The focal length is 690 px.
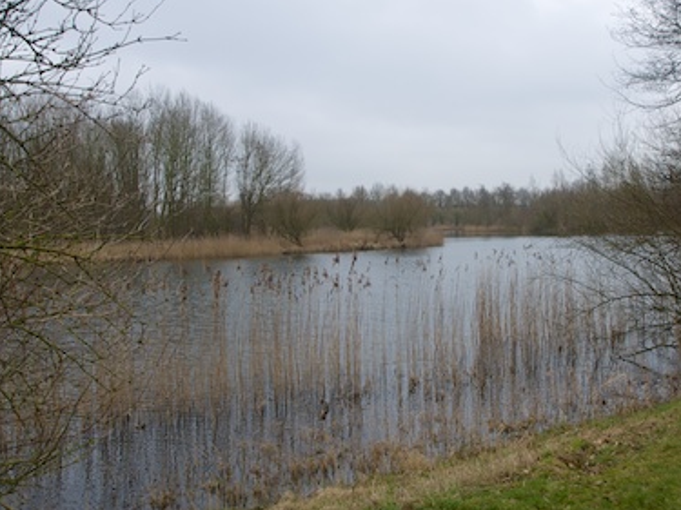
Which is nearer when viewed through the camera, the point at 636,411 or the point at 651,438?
the point at 651,438

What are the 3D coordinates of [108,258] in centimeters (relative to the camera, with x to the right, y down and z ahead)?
(-153, 2, 485)

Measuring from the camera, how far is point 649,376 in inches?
421

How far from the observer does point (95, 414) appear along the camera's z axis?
7.58 metres

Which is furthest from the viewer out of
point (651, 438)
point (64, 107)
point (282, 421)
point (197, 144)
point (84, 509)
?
point (197, 144)

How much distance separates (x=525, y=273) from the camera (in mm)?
16406

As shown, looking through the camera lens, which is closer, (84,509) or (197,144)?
(84,509)

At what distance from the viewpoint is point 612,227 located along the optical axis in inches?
482

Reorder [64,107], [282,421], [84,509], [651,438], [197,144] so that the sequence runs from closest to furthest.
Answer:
[64,107] < [651,438] < [84,509] < [282,421] < [197,144]

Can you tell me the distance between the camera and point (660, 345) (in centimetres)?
1129

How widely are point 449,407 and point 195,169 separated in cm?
2568

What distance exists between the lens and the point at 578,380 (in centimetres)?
1060

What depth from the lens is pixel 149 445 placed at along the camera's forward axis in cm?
888

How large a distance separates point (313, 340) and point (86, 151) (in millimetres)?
6973

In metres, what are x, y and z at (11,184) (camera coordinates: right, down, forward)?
(-1.77, -0.39, 4.01)

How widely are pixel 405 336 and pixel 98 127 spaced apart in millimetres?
9074

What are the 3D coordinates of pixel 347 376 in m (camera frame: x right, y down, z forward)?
(0.14, 1.88, 10.96)

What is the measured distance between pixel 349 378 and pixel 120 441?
3.44 m

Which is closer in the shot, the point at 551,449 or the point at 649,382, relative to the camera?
the point at 551,449

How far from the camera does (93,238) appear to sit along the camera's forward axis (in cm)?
426

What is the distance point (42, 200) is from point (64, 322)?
1013mm

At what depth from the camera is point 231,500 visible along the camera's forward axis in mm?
7330

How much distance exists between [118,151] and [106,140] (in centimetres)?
13
